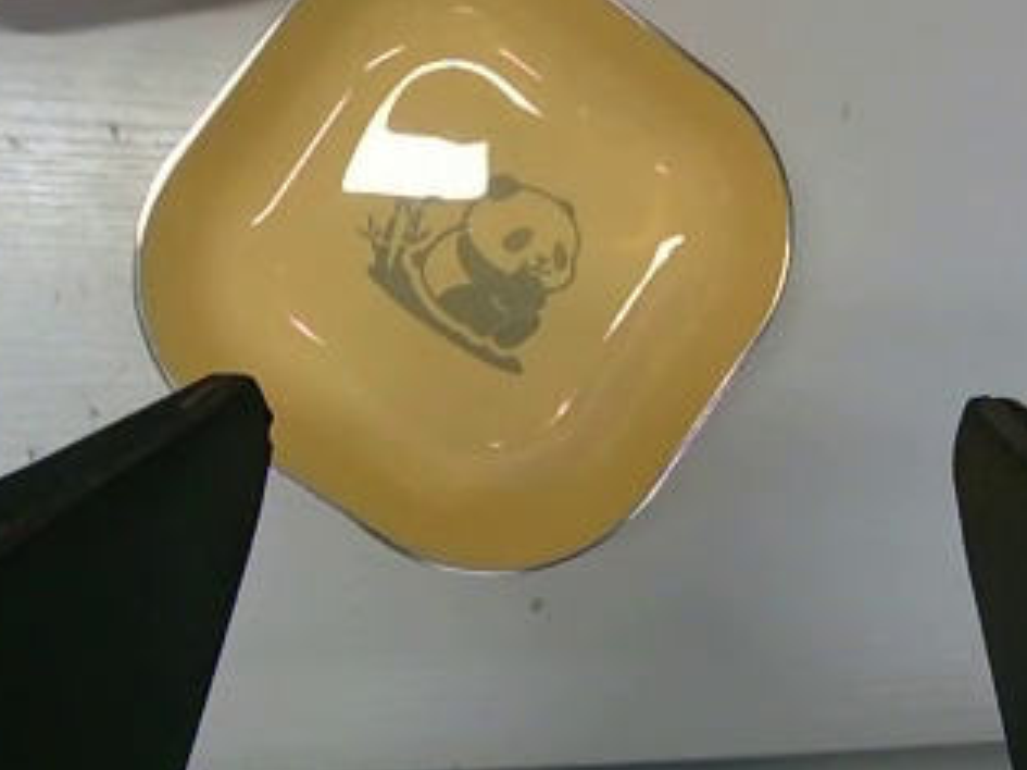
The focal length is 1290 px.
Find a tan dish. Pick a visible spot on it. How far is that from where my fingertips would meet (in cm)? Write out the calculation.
Where the fingertips would meet: pixel (603, 413), depth: about 14.9 cm
Tan dish: pixel (477, 223), depth: about 34.8 cm
Ahead = object depth - fingertip depth = 34.8 - 14.9 = 19.9 cm
Right of the fingertips: about -4.2 cm
Down from the fingertips: about -2.9 cm
Total distance = sqrt(ahead^2 + right^2 + down^2) = sqrt(19.9^2 + (-4.2)^2 + (-2.9)^2) = 20.5 cm
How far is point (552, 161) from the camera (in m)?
0.351
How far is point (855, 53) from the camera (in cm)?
36.7
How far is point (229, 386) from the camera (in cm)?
14.3
